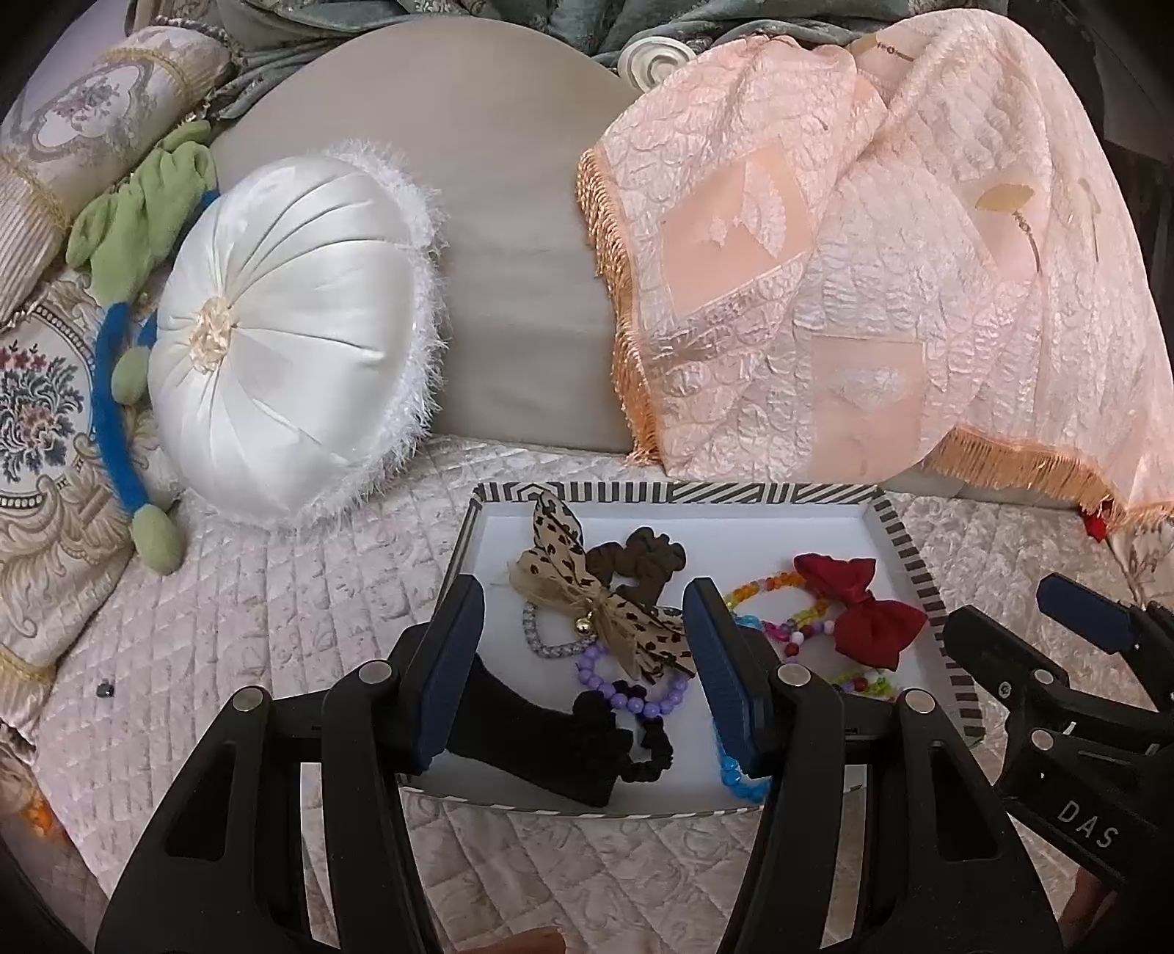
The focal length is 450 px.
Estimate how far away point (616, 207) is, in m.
0.33
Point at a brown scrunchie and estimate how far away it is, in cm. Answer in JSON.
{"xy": [650, 558], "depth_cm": 28.7}
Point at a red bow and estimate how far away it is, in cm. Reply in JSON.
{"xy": [874, 630], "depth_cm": 22.2}
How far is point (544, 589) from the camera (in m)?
0.27
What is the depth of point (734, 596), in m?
0.28
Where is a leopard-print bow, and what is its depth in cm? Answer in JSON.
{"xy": [646, 641], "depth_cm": 24.2}
